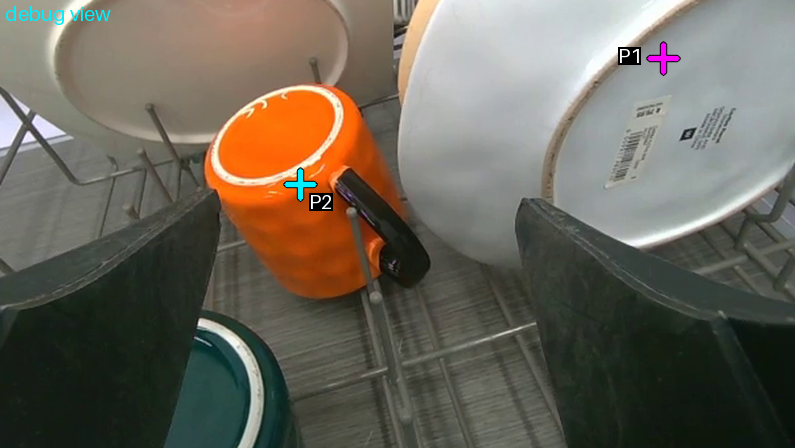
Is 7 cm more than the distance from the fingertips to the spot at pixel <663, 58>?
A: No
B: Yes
A: No

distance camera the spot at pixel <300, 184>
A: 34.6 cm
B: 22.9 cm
B: 22.9 cm

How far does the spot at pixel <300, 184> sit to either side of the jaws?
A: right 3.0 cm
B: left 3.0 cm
B: left 3.0 cm

